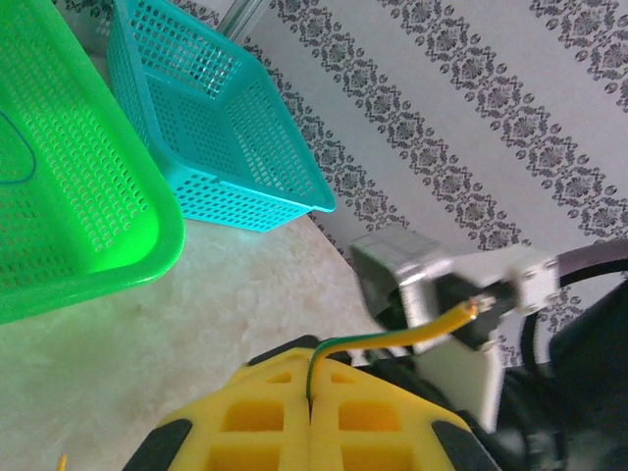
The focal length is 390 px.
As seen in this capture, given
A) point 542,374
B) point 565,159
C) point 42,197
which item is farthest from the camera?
point 565,159

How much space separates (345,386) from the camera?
7.7 cm

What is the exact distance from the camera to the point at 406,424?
6.4cm

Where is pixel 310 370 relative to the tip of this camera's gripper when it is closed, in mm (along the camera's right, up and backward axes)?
(0, 6, 10)

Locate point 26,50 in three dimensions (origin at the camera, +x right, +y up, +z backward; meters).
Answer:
(-0.259, 0.174, -0.352)

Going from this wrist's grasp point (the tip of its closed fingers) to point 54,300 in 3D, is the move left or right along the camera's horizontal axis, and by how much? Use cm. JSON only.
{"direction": "left", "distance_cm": 13.5}

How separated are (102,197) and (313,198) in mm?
269

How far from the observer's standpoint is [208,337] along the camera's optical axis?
377 mm

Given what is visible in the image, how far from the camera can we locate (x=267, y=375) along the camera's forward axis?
82 millimetres

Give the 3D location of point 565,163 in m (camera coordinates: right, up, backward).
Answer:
(0.383, 0.112, -0.566)

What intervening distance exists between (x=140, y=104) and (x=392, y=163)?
439 mm

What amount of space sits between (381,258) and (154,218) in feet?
0.707

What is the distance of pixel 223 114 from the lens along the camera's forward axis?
2.163 feet

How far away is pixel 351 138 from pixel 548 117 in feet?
0.993

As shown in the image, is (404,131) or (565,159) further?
(404,131)

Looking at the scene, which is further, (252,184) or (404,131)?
(404,131)

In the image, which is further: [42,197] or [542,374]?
[42,197]

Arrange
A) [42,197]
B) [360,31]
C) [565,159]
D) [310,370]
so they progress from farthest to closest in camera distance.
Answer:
1. [360,31]
2. [565,159]
3. [42,197]
4. [310,370]

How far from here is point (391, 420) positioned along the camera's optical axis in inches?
2.77

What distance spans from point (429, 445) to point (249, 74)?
0.674 metres

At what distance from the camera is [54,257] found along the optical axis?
1.029 feet

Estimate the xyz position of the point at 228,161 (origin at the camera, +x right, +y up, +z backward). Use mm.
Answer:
(-122, 119, -595)

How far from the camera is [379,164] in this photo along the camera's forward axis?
26.81 inches

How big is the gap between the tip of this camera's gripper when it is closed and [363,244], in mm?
74

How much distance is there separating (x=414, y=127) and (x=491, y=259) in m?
0.553

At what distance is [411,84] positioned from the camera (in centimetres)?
62.6

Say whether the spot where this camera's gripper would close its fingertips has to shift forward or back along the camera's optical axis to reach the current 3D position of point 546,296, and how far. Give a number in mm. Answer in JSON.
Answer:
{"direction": "forward", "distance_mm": 42}
